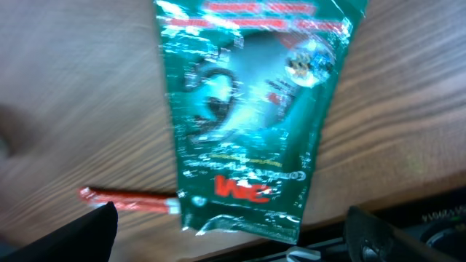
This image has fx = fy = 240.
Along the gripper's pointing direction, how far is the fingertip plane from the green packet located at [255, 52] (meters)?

0.10 m more.

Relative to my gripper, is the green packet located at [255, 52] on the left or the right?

Right for the green packet located at [255, 52].

